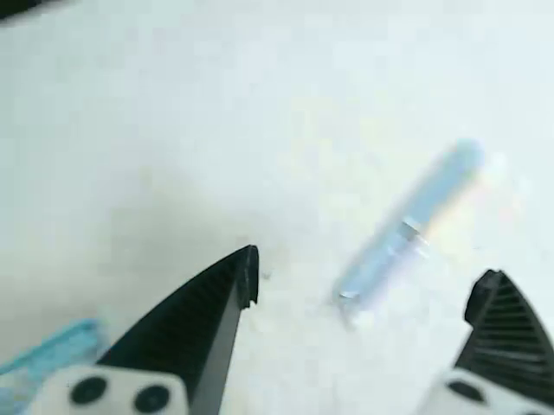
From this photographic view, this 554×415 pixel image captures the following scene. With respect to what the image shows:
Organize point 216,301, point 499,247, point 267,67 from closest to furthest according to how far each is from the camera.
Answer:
point 216,301
point 499,247
point 267,67

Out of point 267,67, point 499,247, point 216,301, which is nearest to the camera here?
point 216,301

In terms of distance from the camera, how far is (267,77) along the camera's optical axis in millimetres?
325

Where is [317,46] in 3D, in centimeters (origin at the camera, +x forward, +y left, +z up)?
(32.1, -2.5, 13.3)

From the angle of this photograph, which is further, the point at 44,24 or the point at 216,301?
the point at 44,24

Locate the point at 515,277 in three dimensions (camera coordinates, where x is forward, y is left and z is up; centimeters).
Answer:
(25.0, -14.6, -4.5)

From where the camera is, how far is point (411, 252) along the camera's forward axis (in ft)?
0.878

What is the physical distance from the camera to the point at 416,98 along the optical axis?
0.290 metres

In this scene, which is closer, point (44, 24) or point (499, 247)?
point (499, 247)

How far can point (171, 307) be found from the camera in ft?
0.340

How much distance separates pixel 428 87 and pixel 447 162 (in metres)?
0.059

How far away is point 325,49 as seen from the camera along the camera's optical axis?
1.043ft

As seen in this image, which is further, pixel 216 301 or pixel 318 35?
pixel 318 35

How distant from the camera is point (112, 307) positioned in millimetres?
313

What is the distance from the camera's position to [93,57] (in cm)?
37.4

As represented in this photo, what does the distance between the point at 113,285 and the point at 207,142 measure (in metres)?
0.139

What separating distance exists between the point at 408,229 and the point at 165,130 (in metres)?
0.216

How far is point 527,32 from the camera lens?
0.923ft

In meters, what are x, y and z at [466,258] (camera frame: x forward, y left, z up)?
(0.259, -0.119, -0.033)

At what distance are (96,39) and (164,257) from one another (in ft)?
0.757

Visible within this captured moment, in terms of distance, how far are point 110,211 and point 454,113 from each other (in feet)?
0.930

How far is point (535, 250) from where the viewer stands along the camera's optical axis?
0.821 feet

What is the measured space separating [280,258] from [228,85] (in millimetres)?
156
